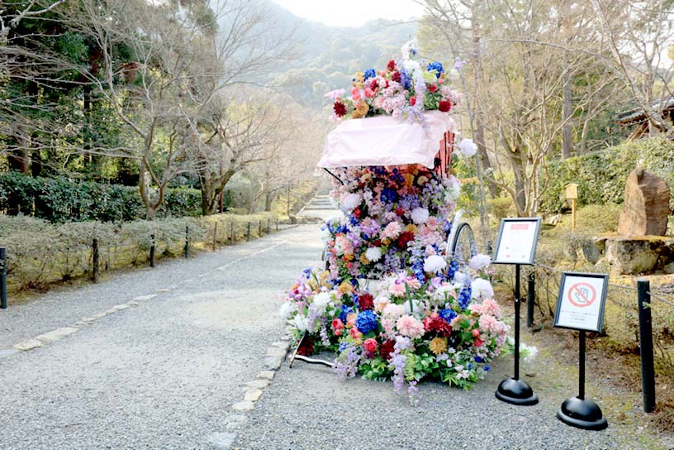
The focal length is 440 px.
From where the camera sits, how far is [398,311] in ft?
11.7

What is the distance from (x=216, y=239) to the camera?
1338 cm

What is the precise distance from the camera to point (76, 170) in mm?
13656

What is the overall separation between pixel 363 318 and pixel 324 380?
58 centimetres

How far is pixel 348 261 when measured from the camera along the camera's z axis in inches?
169

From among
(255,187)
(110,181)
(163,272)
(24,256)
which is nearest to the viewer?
(24,256)

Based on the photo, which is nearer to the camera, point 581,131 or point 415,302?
point 415,302

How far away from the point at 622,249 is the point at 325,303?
5153 mm

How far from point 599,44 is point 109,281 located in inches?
333

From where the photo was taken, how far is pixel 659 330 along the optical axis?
9.37ft

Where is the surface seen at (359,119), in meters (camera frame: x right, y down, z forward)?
(0.21, -0.96, 4.07)

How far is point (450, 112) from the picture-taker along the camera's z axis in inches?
162

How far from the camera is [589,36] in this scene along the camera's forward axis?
6.31 metres

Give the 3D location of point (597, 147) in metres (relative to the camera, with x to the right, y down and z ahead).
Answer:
(9.58, -2.84, 16.36)

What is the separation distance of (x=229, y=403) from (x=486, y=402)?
177 cm

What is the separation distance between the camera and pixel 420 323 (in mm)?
3402

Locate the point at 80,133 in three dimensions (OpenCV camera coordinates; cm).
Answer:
(-703, -250, 1219)

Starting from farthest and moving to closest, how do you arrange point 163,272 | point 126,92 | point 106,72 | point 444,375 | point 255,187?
point 255,187 → point 126,92 → point 106,72 → point 163,272 → point 444,375

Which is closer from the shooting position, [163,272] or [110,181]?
[163,272]

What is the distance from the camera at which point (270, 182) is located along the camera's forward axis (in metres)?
19.7

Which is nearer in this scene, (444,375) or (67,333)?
(444,375)

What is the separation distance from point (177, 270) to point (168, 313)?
3529 millimetres

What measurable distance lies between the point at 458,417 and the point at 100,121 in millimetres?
13425
